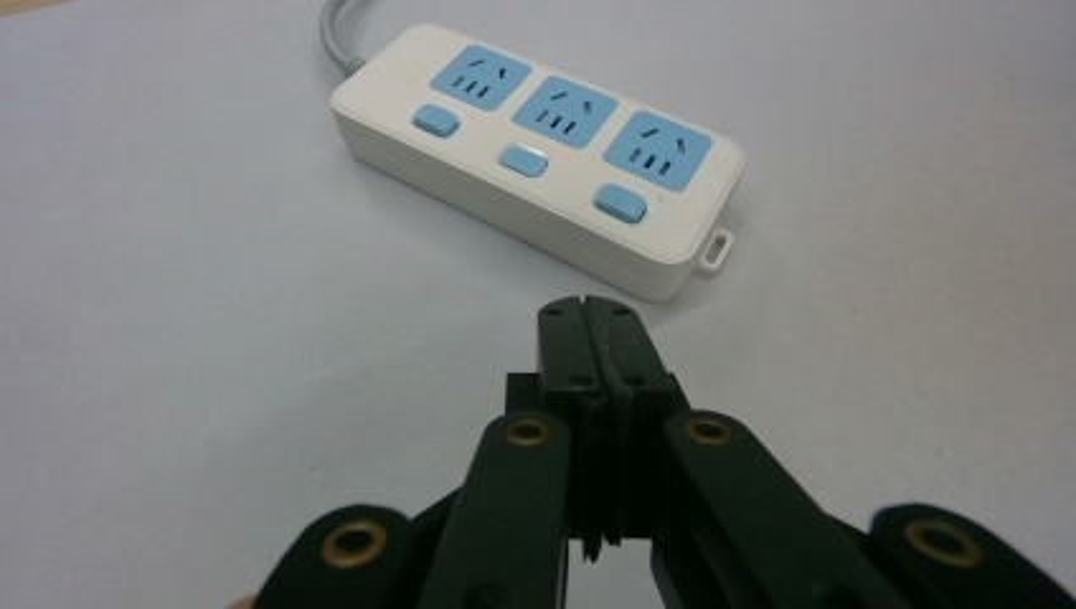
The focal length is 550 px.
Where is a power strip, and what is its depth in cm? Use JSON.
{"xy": [539, 140], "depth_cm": 22.0}
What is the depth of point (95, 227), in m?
0.233
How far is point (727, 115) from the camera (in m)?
0.273
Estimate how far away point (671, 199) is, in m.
0.206
